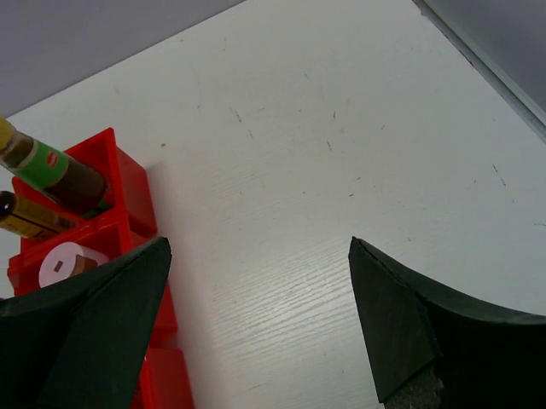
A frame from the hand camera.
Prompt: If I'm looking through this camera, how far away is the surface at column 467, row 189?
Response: 33 centimeters

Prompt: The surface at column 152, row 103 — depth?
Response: 50 centimeters

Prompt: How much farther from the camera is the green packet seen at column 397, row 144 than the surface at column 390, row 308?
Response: I don't see the green packet anywhere in the frame.

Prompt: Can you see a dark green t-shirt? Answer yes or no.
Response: no

